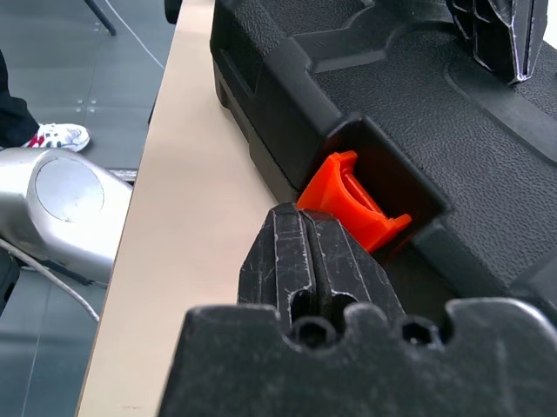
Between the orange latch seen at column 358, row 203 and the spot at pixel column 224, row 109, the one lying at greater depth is the spot at pixel column 224, row 109.
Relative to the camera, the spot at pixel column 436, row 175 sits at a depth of 9.6 cm.
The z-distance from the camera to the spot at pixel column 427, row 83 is 12.0 cm.
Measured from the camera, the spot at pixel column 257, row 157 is 15.5 cm away.
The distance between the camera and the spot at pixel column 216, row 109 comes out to 18.4 cm.
